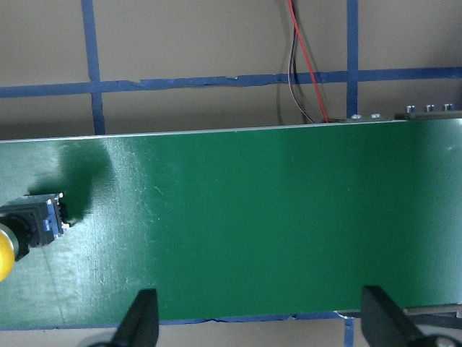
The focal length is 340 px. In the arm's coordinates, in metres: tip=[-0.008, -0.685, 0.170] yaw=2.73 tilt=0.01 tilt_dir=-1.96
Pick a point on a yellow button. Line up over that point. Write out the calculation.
Yellow button: pixel (7, 251)
Going straight down, the gripper lands at: (248, 235)
Offset right in the picture ~ -0.152 m
Offset up in the picture ~ 0.007 m (measured parallel to the ground, though from here the point appears below the landing spot)
Picture right, in the arm's axes = (cos(yaw), sin(yaw)) = (cos(2.73), sin(2.73)) = (-0.916, 0.400)
Picture up, in the arm's axes = (-sin(yaw), cos(yaw)) = (-0.400, -0.916)
Move = offset right * picture right + offset up * picture up = -0.152 * (-0.916, 0.400) + 0.007 * (-0.400, -0.916) = (0.136, -0.067) m
Goal = tip + move = (-0.008, -0.685) + (0.136, -0.067) = (0.128, -0.752) m
Distance to move = sqrt(0.136**2 + (-0.067)**2) = 0.152 m
Lined up to begin with (within 0.02 m)? 0.152 >= 0.02, so no
